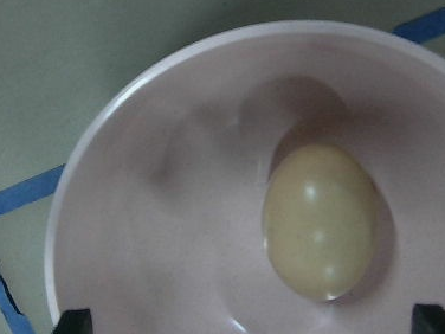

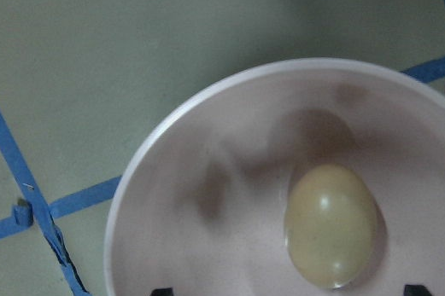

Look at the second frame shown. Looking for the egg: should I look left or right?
Right

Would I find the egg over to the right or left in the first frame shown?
Right

